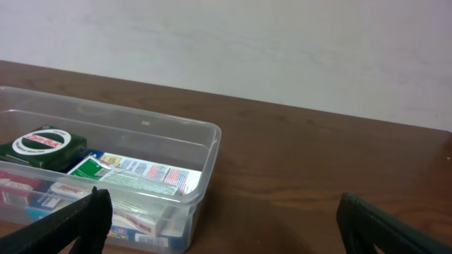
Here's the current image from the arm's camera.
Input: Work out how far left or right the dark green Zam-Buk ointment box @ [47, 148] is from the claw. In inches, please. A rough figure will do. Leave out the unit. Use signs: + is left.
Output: 8
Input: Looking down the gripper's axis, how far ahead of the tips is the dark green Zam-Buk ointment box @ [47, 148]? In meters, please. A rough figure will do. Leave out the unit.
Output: 0.16
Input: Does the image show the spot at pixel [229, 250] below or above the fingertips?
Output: below
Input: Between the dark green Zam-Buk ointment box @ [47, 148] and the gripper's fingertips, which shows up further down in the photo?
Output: the gripper's fingertips
